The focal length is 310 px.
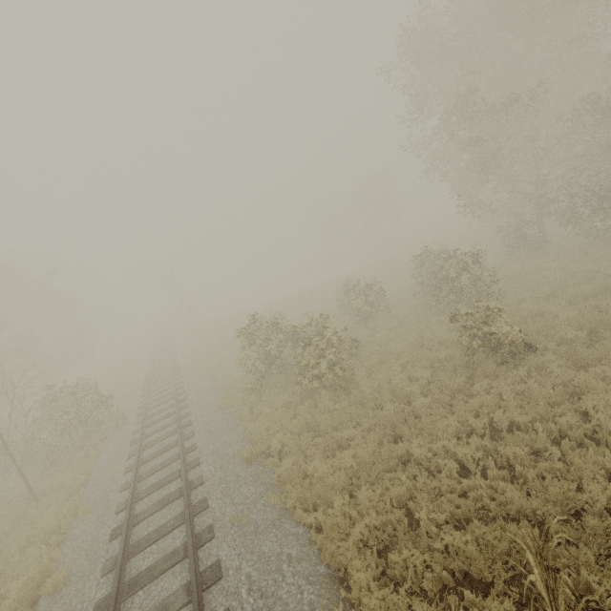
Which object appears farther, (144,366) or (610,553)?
(144,366)

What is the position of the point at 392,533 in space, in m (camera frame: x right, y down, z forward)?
(1.63, 4.25, 5.70)

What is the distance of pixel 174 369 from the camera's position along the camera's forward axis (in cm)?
2111

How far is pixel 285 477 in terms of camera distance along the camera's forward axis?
791 centimetres

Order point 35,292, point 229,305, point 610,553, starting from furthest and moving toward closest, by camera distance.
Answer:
point 229,305 > point 35,292 > point 610,553

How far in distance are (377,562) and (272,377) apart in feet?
31.0

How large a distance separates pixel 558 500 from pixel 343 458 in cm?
447

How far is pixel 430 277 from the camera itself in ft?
61.3

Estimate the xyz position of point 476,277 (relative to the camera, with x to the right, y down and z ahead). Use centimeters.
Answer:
(870, -143, 1551)

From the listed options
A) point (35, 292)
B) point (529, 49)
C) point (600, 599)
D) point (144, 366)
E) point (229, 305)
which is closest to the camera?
point (600, 599)

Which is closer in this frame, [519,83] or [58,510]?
[58,510]

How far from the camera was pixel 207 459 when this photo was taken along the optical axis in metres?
9.77

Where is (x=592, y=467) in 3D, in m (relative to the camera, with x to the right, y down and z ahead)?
(5.41, 3.05, 5.76)

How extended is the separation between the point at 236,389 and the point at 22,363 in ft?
70.2

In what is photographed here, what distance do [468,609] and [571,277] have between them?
1469cm

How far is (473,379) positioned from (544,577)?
5.69 m

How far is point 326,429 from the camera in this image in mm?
9852

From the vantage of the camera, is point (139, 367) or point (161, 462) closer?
point (161, 462)

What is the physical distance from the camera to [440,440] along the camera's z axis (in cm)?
783

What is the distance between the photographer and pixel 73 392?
45.3 ft

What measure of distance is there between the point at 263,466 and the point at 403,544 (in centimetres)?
453

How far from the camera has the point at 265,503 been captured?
24.5 ft
